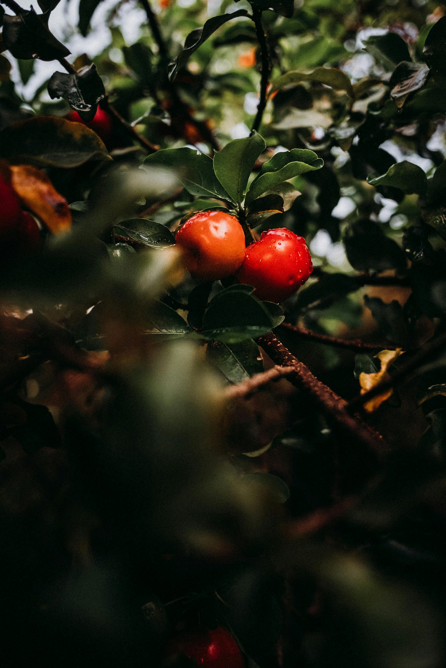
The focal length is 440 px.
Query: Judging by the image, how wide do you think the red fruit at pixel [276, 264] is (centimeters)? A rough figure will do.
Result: Roughly 2 centimeters.
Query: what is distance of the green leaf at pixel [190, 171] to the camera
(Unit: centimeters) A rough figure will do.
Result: Roughly 14 centimeters.
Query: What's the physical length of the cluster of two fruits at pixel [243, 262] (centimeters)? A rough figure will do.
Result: Roughly 4 centimeters.
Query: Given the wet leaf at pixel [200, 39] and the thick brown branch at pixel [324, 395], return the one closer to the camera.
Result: The thick brown branch.
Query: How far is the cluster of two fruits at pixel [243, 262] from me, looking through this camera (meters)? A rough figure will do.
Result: Roughly 0.14 meters.
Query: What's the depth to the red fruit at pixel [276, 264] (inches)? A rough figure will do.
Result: Roughly 5 inches.
